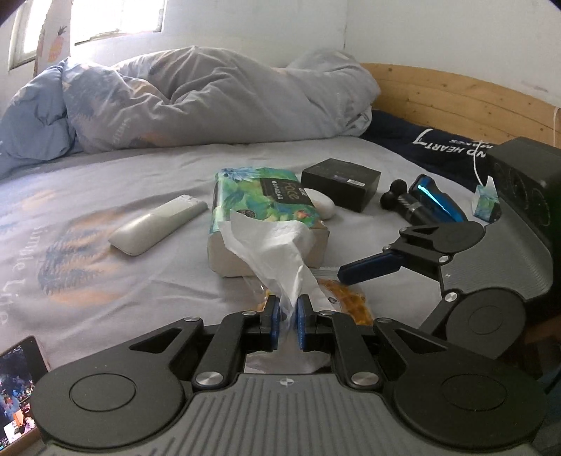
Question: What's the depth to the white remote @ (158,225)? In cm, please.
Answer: roughly 25.5 cm

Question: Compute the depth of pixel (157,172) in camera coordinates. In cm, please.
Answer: roughly 42.9 cm

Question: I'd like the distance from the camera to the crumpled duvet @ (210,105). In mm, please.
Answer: roughly 570 mm

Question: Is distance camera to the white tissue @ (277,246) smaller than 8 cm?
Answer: no

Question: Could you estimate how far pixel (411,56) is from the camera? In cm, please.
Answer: roughly 96.5 cm

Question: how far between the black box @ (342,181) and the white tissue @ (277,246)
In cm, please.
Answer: roughly 23.6 cm

